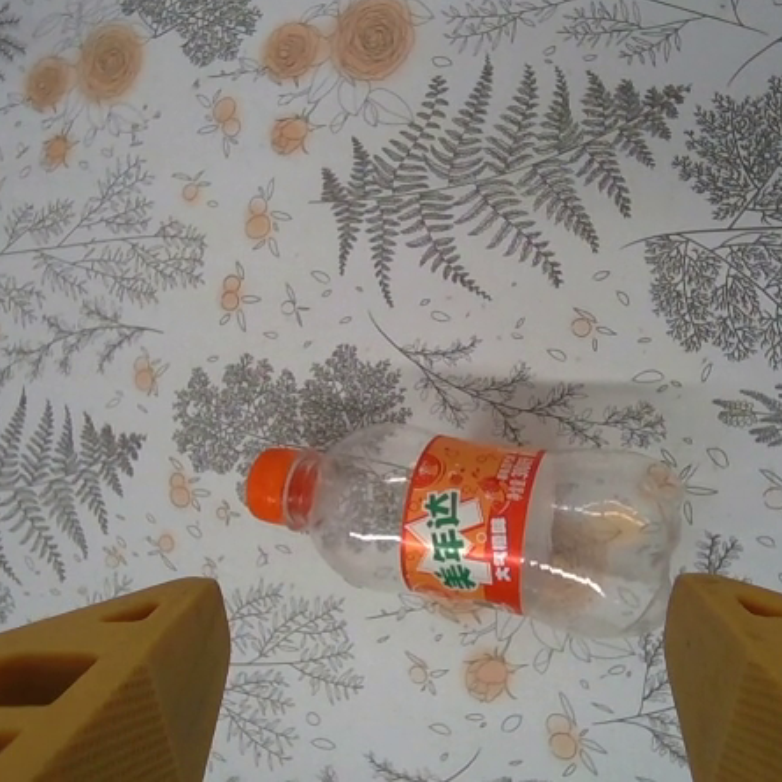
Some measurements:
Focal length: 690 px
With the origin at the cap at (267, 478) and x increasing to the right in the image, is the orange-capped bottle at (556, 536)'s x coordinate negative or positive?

positive

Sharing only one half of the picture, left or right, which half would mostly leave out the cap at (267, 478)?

right

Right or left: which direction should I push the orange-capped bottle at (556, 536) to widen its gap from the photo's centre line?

right

